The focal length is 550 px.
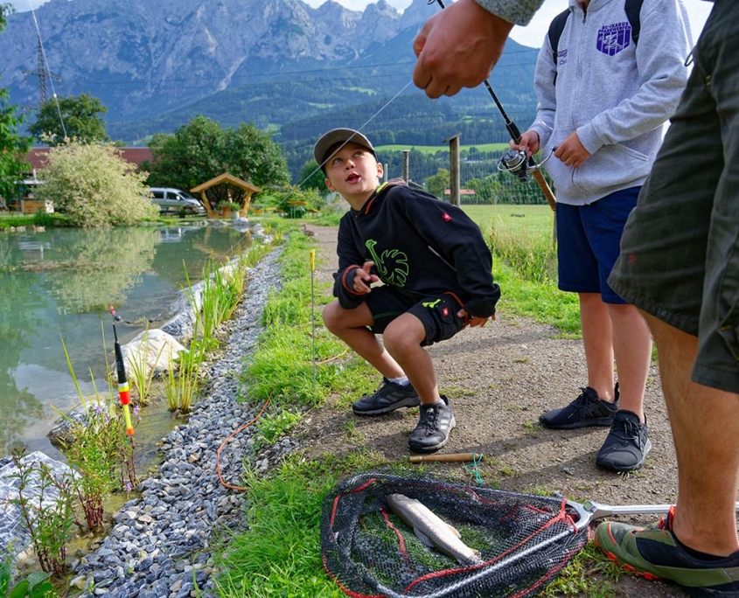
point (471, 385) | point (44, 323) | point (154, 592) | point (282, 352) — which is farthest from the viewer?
point (44, 323)

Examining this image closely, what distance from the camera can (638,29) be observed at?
2.03 m

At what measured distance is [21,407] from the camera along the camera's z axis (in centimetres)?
437

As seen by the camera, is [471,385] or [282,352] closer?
[471,385]

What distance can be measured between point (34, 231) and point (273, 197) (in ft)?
66.1

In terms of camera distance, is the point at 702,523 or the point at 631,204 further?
the point at 631,204

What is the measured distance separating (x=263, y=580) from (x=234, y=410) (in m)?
2.02

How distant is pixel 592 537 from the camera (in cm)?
166

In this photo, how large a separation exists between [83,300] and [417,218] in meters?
7.71

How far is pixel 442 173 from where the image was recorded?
26109mm

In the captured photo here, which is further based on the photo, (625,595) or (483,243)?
(483,243)

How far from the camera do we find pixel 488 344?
3941 millimetres

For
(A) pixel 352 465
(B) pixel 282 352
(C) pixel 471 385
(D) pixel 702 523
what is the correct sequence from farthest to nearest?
1. (B) pixel 282 352
2. (C) pixel 471 385
3. (A) pixel 352 465
4. (D) pixel 702 523

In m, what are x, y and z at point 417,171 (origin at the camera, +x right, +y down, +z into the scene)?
(4.39, -11.61, 50.16)

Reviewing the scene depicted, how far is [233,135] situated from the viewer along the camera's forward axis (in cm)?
4172

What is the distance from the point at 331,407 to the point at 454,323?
965 millimetres

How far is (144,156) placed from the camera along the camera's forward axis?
57188 mm

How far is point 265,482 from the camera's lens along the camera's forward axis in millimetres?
2191

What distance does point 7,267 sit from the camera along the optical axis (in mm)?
12188

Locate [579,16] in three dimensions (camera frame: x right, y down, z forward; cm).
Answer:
(85, -115, 223)

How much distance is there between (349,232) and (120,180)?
26.7 metres

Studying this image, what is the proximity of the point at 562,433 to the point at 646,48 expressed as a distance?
1563mm

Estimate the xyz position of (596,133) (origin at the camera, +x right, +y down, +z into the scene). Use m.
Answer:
(0.85, -0.62, 2.06)
